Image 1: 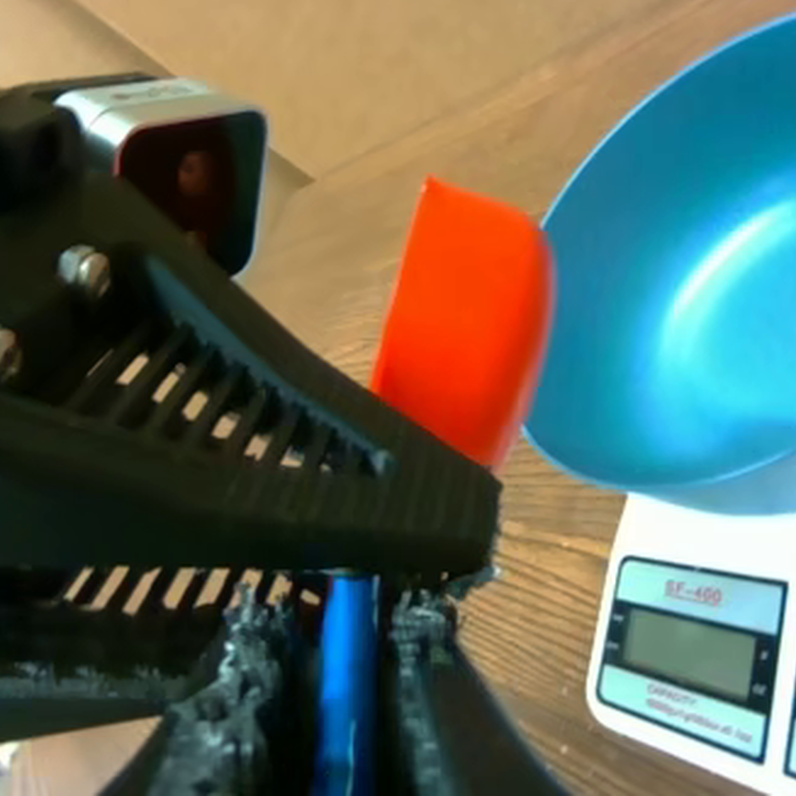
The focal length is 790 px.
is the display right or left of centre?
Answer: right
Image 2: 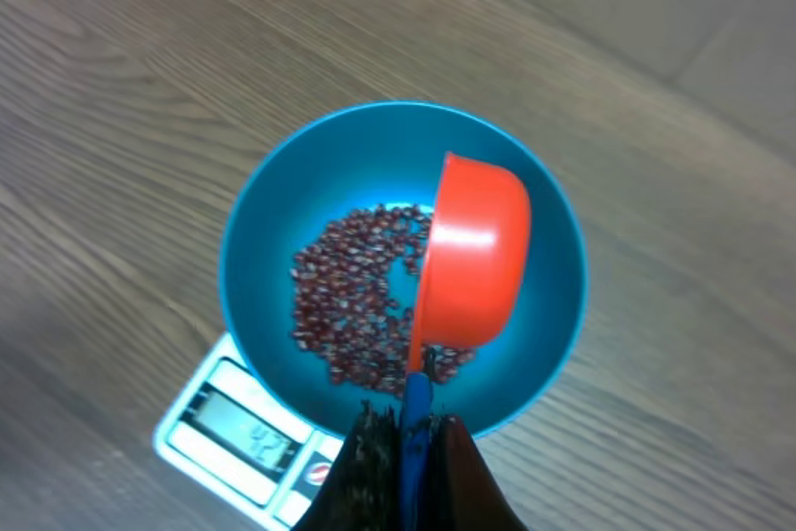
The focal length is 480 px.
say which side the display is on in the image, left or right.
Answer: left
